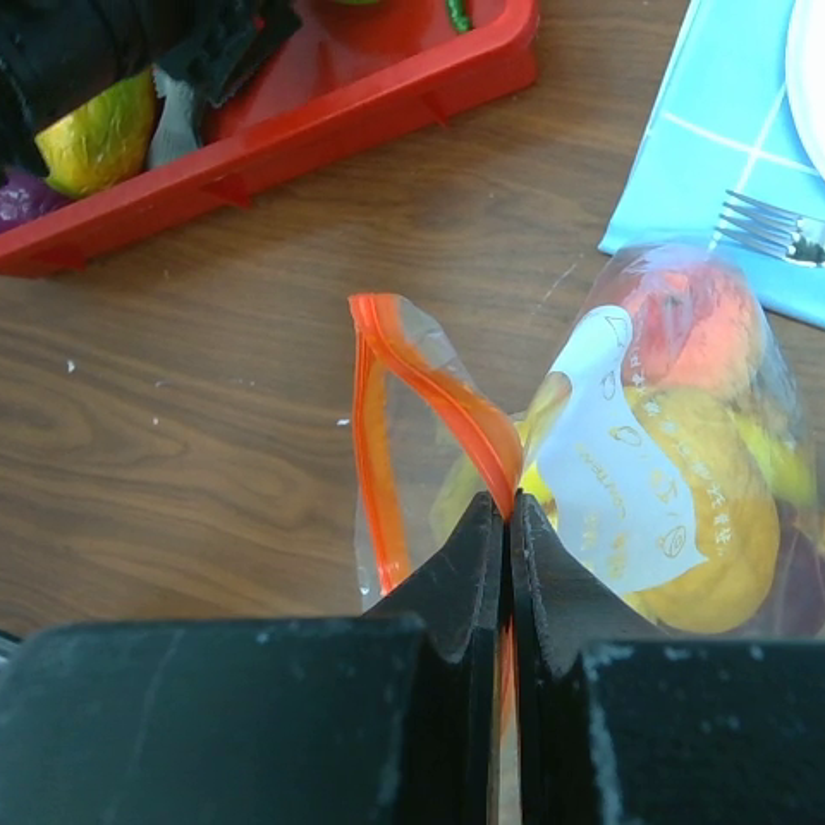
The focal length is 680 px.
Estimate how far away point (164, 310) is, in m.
0.472
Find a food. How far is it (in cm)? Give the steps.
Location: (97, 145)
Endpoints: (48, 177), (155, 111)
Span in the image = sqrt((155 - 48)^2 + (177 - 111)^2) = 126 px
Real span: about 7.8 cm
Depth = focal length * real span / span in the image = 680 * 7.8 / 126 = 42.1 cm
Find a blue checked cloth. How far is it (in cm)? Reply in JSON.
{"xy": [719, 133], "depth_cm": 35.9}
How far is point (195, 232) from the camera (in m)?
0.462
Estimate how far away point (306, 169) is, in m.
0.422
